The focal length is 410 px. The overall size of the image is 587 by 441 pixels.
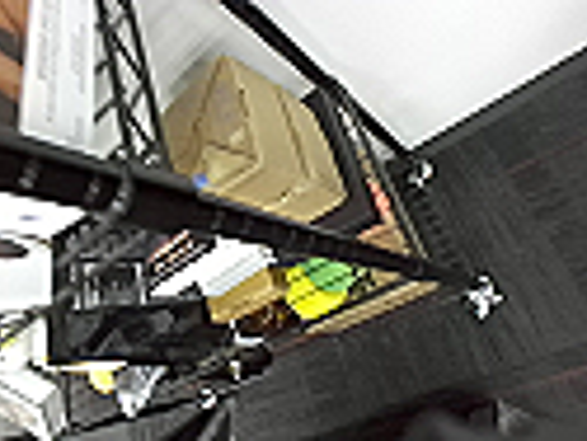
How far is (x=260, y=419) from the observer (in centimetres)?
131.3

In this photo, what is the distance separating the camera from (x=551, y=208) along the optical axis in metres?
0.98

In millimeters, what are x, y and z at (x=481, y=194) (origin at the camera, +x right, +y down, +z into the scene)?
(501, -69, 1080)

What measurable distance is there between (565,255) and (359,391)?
644 mm

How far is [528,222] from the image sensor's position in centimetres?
100.3

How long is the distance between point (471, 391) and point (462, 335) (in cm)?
13.6

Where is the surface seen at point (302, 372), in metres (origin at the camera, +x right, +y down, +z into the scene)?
(0.030, 0.474, 1.266)

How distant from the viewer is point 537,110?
3.420 ft

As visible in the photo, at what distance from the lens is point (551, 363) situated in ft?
3.01

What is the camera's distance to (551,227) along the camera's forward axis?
38.29 inches

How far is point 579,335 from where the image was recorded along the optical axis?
2.950ft

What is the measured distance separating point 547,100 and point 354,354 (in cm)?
85.5

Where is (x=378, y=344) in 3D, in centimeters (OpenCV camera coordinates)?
(24.0, 35.4, 115.4)

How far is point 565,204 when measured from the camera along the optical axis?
96.5cm

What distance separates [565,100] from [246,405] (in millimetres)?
1298

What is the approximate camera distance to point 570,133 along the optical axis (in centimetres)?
98.9
